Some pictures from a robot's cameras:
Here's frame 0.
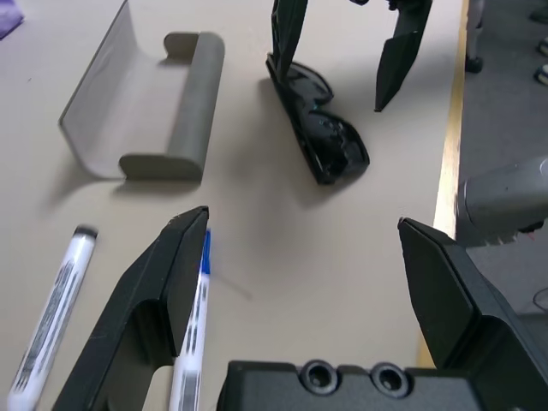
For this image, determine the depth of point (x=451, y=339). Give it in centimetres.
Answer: 8.5
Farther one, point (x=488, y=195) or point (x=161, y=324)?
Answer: point (x=488, y=195)
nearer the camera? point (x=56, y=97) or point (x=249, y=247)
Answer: point (x=249, y=247)
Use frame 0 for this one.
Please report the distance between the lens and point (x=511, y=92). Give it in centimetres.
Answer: 143.9
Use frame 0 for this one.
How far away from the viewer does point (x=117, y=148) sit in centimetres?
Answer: 27.0
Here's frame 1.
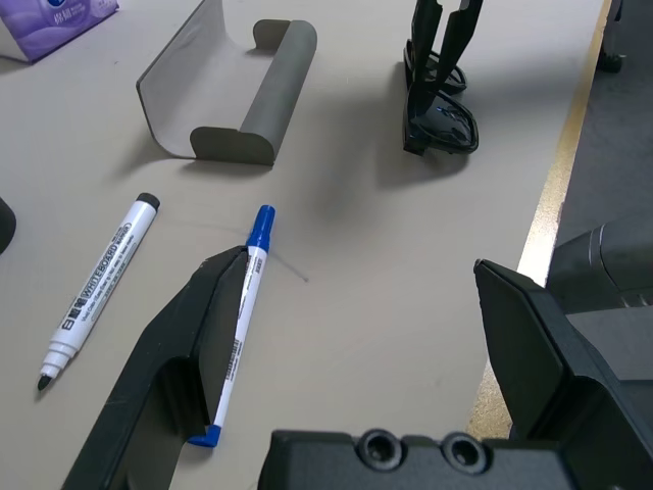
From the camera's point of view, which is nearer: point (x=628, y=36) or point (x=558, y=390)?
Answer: point (x=558, y=390)
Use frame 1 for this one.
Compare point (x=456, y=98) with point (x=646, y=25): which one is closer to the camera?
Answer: point (x=456, y=98)
